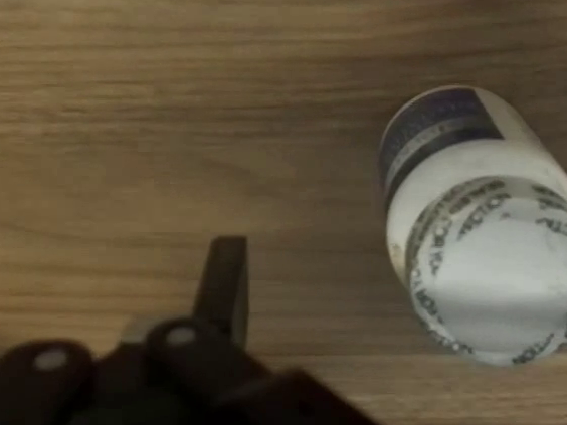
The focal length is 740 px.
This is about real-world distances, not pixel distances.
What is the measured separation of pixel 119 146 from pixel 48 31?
0.134ft

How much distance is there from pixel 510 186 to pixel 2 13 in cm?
16.0

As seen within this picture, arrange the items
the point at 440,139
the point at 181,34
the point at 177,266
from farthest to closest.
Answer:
the point at 177,266 → the point at 181,34 → the point at 440,139

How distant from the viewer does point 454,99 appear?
199 mm

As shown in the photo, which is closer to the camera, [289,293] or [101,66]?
[101,66]

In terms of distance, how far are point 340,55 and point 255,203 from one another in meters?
0.056

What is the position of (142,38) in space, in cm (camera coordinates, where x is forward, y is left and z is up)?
(22.2, 4.3, 5.3)

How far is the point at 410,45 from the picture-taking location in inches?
8.48

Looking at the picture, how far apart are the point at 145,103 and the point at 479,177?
0.380 ft

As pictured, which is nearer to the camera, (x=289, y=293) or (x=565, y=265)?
(x=565, y=265)

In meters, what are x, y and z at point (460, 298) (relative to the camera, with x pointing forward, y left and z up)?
(0.154, -0.037, -0.018)

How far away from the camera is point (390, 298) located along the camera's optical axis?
0.250 m

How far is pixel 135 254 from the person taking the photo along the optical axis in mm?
251

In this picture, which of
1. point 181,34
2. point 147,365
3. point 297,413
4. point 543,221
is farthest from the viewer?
point 181,34

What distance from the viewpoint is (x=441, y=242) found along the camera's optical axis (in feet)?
0.490

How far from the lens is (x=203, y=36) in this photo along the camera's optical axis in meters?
0.220

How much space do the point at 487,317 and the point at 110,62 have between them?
13.7 cm

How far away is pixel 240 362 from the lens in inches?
4.32

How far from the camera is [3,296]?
0.262 meters

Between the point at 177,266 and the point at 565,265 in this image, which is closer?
the point at 565,265

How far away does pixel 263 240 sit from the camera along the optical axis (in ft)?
0.804

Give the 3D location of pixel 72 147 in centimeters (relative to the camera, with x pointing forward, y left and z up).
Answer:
(23.8, 6.7, 2.1)

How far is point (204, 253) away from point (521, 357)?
0.394 feet
